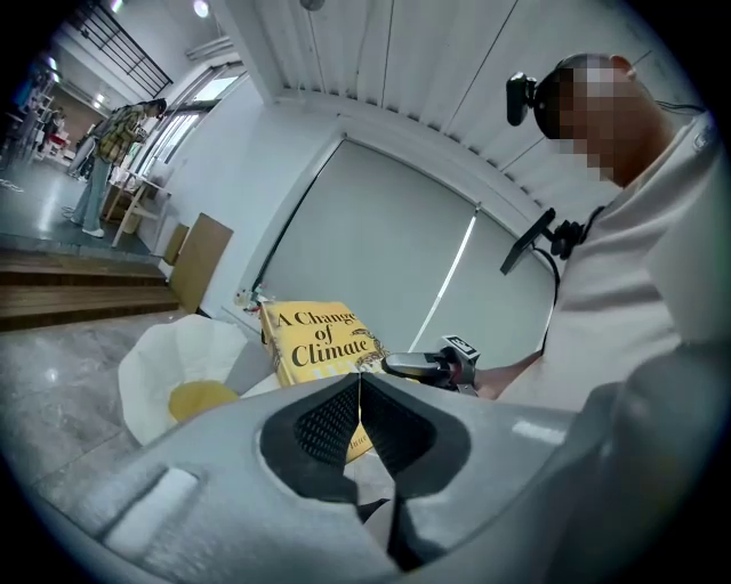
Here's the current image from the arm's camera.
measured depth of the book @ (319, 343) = 23.0 cm.
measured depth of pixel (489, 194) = 152.5 cm.
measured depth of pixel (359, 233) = 172.3 cm.
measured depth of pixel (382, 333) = 168.3 cm.
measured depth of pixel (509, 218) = 158.7 cm.
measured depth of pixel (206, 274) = 148.5 cm.
